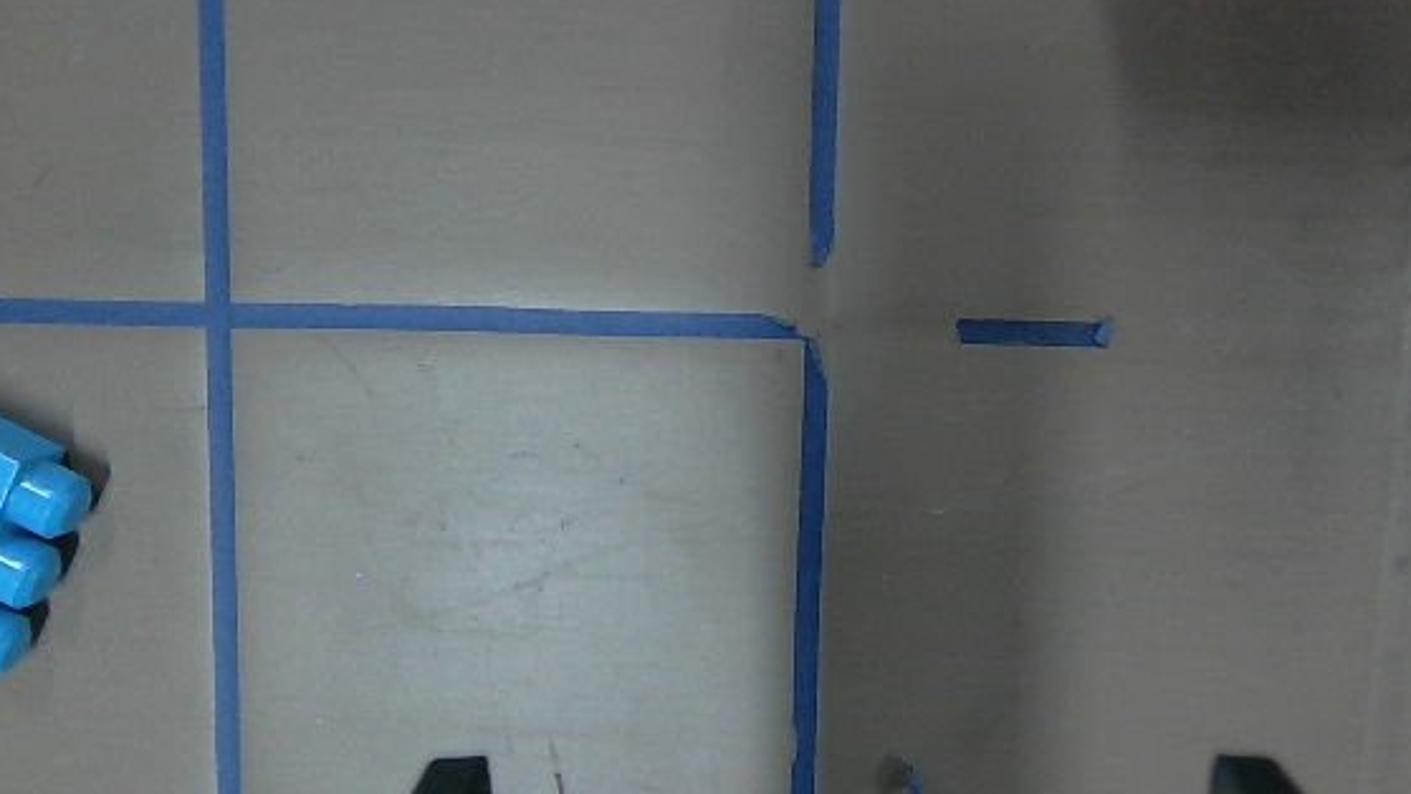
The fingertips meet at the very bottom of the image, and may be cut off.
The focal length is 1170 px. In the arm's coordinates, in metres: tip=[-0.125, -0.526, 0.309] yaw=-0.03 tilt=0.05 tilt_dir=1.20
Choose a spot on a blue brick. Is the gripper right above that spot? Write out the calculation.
Blue brick: pixel (6, 537)
Where the gripper would land: (792, 442)
Offset right in the picture ≈ -0.309 m
Offset up in the picture ≈ -0.027 m
Picture right, in the arm's axes = (cos(yaw), sin(yaw)) = (cos(-0.03), sin(-0.03)) = (1.000, -0.030)
Picture up, in the arm's axes = (-sin(yaw), cos(yaw)) = (0.030, 1.000)
Move = offset right × picture right + offset up × picture up = -0.309 × (1.000, -0.030) + (-0.027) × (0.030, 1.000) = (-0.310, -0.018) m
Target = tip + move = (-0.125, -0.526) + (-0.310, -0.018) = (-0.435, -0.544) m
Length of the move = √((-0.310)² + (-0.018)²) = 0.311 m
Lined up (within 0.02 m)? 0.311 ≥ 0.02, so no
